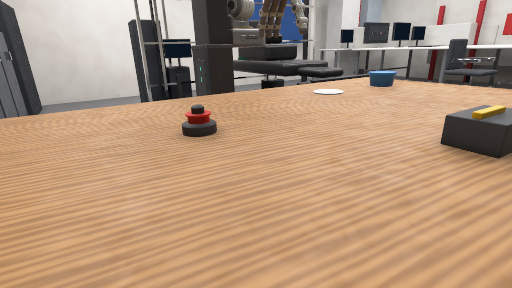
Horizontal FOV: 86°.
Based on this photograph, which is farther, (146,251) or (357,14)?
(357,14)

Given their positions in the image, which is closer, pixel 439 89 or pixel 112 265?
pixel 112 265

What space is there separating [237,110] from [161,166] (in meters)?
0.382

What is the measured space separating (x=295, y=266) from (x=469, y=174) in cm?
28.3

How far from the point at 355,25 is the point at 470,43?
8.748ft

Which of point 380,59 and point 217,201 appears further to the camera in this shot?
point 380,59

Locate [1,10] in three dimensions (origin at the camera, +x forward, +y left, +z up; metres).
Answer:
(3.608, 3.328, 1.746)

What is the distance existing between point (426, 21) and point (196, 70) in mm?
7961

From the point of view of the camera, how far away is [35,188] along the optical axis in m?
0.350

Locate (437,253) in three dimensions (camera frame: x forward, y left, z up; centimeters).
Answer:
(22.1, -14.5, -8.8)

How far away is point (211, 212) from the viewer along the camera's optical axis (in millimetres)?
286

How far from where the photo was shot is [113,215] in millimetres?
286

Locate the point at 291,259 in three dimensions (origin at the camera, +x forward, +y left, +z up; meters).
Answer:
(0.219, -0.028, -0.092)

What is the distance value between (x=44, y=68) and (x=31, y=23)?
2.501 feet

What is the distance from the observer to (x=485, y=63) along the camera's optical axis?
5973mm

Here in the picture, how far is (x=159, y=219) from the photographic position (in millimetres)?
277

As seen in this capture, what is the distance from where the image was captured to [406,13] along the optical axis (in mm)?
7542

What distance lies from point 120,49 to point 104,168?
6.115 metres

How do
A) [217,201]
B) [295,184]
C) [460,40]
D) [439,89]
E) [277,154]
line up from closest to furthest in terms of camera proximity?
[217,201] → [295,184] → [277,154] → [439,89] → [460,40]

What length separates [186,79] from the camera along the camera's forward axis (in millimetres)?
4517

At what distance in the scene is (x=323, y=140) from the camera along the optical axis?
49.3cm

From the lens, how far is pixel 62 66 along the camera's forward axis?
5208 mm

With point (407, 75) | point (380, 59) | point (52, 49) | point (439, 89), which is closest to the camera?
point (439, 89)
